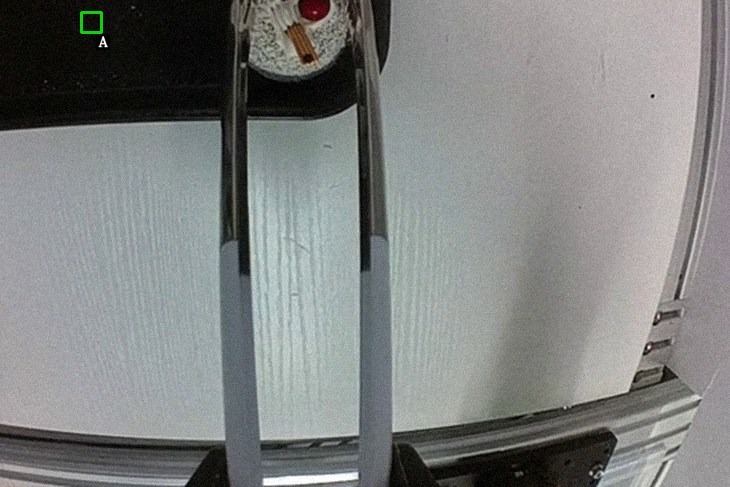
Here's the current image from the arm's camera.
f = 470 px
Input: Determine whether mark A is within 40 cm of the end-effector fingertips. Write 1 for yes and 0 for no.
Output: 1
